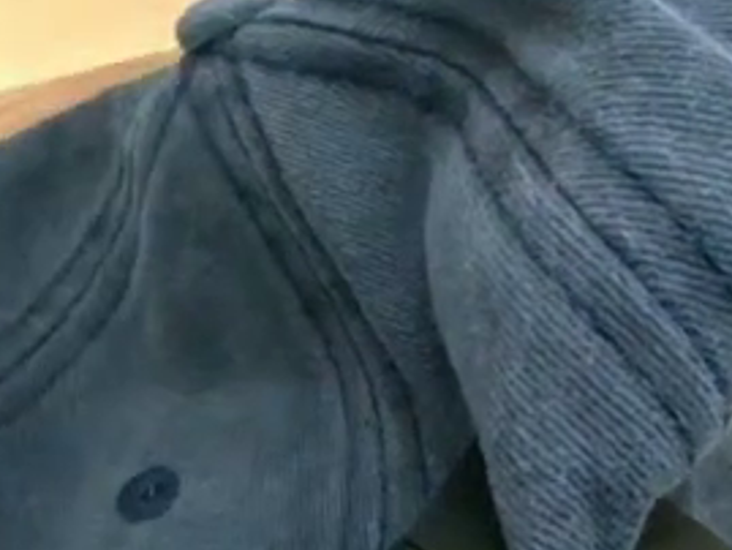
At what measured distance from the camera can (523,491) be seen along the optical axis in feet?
0.238

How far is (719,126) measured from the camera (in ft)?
0.261

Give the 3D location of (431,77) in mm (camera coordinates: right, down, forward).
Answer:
(8, -22, 100)

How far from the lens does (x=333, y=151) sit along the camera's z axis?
111mm

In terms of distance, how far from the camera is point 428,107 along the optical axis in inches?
3.99

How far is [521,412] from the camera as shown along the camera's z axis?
7.6 centimetres

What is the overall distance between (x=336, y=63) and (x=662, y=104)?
0.043m

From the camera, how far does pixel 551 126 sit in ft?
0.279

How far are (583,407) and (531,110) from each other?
31mm

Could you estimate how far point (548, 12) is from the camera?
0.290ft

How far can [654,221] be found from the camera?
7.8cm

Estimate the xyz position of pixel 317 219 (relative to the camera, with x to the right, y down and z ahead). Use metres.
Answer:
(-0.006, -0.007, 0.114)

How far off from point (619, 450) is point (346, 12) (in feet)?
0.201

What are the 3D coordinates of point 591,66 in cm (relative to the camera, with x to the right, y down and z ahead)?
(2.2, -2.0, 8.4)

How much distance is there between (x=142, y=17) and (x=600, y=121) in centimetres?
23.8

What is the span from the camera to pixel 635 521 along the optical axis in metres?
0.071
